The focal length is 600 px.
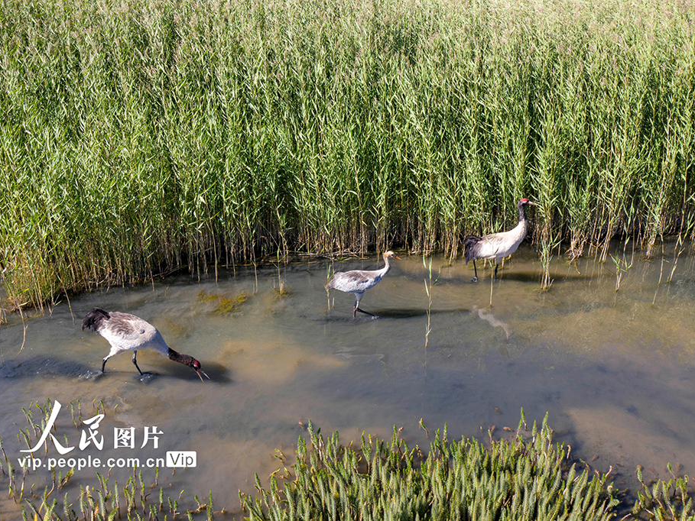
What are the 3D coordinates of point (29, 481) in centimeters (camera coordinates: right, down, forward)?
(-256, 178, 485)

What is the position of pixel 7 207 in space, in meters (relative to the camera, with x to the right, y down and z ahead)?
(-4.19, -0.66, 7.42)

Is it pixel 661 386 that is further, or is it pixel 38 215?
pixel 38 215

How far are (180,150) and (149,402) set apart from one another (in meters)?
3.84

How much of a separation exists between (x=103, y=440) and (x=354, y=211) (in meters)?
4.99

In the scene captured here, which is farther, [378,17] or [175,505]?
[378,17]

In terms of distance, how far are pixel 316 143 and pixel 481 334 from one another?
3896 millimetres

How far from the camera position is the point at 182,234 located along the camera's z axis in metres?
8.71

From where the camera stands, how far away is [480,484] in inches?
163

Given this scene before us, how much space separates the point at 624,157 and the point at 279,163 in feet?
16.4

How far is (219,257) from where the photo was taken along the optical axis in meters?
8.95

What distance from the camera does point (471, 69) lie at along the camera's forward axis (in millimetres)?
9514

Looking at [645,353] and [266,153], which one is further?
[266,153]

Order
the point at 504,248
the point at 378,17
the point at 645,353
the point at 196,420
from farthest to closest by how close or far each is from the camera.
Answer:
the point at 378,17, the point at 504,248, the point at 645,353, the point at 196,420

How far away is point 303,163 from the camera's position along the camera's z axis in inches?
348

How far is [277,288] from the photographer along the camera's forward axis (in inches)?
329

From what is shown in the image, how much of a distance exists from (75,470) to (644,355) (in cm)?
577

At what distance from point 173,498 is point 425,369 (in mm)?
2893

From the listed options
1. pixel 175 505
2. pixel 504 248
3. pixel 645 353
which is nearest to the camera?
pixel 175 505

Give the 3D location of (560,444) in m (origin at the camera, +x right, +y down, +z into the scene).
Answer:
(1.76, 1.52, 4.96)

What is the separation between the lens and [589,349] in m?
6.76

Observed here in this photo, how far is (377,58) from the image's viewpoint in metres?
10.5

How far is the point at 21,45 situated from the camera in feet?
37.4
